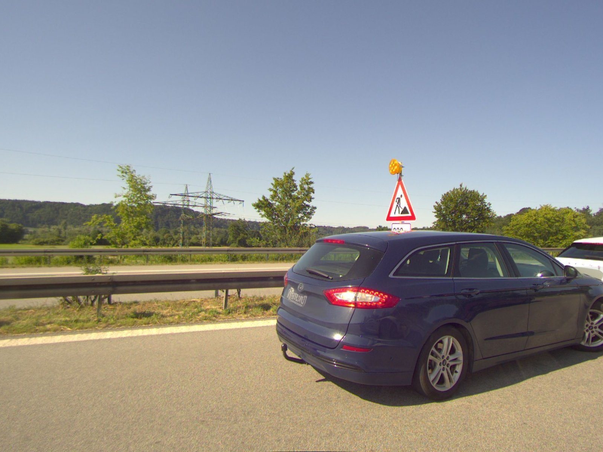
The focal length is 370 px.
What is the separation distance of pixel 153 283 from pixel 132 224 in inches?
683

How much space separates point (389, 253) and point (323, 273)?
3.56 feet

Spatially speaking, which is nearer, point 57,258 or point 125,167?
point 57,258

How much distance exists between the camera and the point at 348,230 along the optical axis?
3.75 m

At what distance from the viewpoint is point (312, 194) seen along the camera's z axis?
27399 millimetres

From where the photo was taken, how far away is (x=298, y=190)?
88.1 feet

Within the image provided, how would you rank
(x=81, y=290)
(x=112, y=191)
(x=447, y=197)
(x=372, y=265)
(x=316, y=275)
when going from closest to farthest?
(x=372, y=265) → (x=316, y=275) → (x=81, y=290) → (x=112, y=191) → (x=447, y=197)

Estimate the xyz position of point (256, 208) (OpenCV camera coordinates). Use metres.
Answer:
(-3.28, -1.22, 27.18)

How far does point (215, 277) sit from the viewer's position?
639 cm

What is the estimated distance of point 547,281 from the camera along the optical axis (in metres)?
4.13

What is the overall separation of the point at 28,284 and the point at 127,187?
58.9 feet

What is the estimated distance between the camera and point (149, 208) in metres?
22.2

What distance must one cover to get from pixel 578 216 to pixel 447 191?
44.7 ft

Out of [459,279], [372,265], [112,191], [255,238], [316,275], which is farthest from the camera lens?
[255,238]

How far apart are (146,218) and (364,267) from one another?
2273 centimetres

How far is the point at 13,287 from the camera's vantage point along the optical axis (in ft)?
17.6

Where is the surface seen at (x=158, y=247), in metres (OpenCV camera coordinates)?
(-7.00, 1.00, 18.40)

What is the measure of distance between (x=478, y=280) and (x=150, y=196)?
71.8 feet

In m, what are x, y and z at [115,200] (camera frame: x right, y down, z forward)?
(-10.63, -1.38, 21.61)

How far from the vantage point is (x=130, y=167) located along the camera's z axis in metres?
22.9

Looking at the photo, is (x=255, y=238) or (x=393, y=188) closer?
(x=393, y=188)

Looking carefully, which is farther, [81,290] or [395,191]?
[395,191]

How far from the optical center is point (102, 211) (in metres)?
22.0
